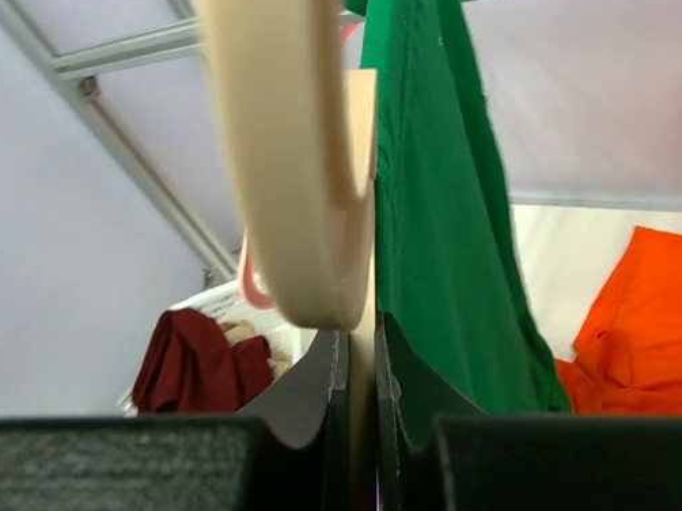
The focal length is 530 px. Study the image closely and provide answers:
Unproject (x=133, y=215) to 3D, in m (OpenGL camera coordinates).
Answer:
(-0.344, 0.067, -0.901)

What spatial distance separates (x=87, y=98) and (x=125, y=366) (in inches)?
17.83

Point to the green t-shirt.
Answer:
[438,189]

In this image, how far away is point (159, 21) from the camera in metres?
0.925

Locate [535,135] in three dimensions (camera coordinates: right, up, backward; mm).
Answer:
(305, 188, -813)

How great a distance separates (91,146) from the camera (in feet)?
2.716

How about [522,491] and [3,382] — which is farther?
[3,382]

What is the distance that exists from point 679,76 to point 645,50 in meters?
0.055

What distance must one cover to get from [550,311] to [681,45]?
1.212ft

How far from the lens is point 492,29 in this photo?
71.1 centimetres

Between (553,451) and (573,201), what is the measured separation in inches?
35.70

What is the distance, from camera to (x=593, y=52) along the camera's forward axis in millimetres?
668

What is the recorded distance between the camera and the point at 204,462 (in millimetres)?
33

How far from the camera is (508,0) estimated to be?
2.197ft

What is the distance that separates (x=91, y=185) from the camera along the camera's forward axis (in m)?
0.839

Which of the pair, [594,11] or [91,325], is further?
[91,325]

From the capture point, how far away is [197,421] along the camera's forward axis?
0.113 feet

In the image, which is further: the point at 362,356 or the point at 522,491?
the point at 362,356
